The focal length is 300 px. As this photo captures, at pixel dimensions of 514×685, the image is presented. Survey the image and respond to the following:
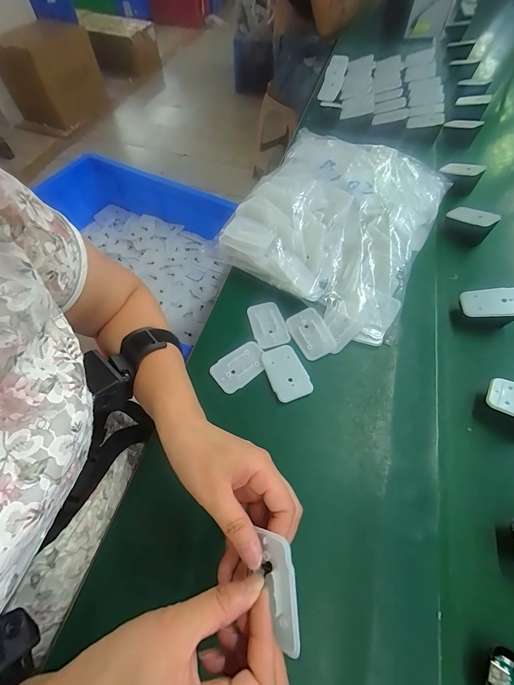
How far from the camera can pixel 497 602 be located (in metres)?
0.25

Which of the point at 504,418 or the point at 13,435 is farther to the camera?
the point at 504,418

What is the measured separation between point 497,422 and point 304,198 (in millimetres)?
358

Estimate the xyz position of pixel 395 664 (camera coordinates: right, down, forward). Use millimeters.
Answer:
(110, 256, 237)

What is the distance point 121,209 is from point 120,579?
2.797 feet

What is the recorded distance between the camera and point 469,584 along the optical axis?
261 mm

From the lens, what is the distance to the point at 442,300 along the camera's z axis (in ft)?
1.39

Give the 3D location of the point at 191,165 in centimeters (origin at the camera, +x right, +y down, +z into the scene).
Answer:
(-36.6, -98.7, 166.4)

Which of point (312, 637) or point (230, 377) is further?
point (230, 377)

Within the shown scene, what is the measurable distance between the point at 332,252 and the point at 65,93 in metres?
2.02

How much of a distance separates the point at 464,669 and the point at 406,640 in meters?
0.04

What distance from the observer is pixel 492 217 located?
1.439 ft

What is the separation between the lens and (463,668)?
0.774 ft

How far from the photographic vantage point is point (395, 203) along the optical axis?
40.3cm

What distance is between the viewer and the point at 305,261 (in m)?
0.43

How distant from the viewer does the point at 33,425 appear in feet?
0.61

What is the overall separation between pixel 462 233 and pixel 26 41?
2.08 meters

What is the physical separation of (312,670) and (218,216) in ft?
2.48

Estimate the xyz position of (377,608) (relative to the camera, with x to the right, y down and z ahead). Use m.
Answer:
(0.103, 0.227, 0.255)

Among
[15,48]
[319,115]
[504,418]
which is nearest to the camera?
[504,418]

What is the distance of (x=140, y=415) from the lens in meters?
0.35

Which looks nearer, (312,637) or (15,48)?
(312,637)

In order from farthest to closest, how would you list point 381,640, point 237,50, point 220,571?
point 237,50 → point 381,640 → point 220,571
